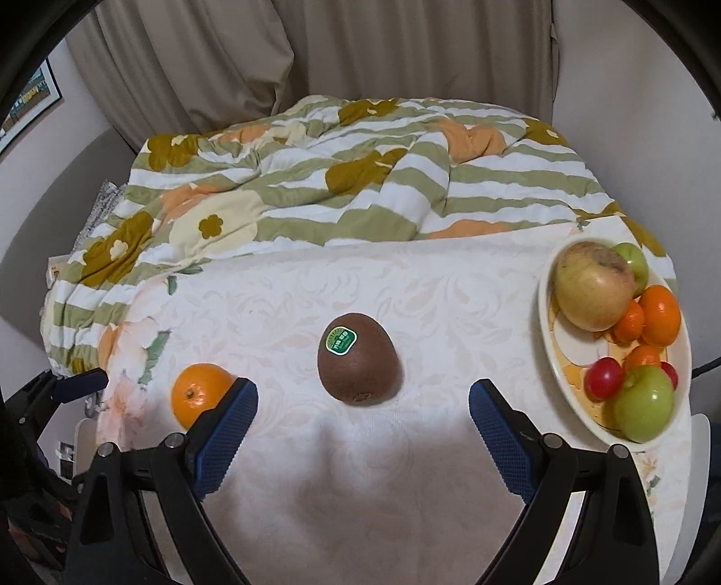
Query: In three-dimensional space, how far apart are the kiwi at 358,358 and the striped floral quilt at 360,180?
Result: 20.2 inches
Query: For this image, is the camera closer to the striped floral quilt at 360,180 or not, when compared with the spot at pixel 209,297? Answer yes or no.
Result: No
Query: Give the depth of the spot at pixel 465,516 relative to the camera.
Result: 5.4 inches
Query: how much behind the orange at 200,393 is the spot at pixel 198,323
Result: 3.4 inches
Query: Distance, the spot at pixel 409,515 to the orange at 200,393?
Result: 6.4 inches
